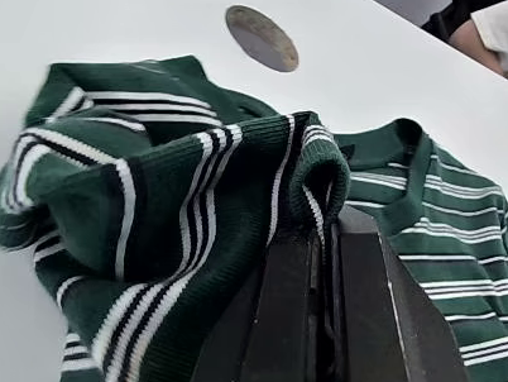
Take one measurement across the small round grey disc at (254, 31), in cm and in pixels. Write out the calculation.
Actual span ~ 6.1 cm
Edge pixels: (229, 6), (293, 71)
Span in pixels = sqrt((293 - 229)**2 + (71 - 6)**2) = 91 px
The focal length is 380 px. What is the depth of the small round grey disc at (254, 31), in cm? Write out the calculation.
Depth = focal length * actual span / span in pixels = 380 * 6.1 / 91 = 25.5 cm
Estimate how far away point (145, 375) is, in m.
0.08
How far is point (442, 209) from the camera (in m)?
0.27
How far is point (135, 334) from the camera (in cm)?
8.0
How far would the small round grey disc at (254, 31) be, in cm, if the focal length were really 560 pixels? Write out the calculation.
Depth = focal length * actual span / span in pixels = 560 * 6.1 / 91 = 37.5 cm
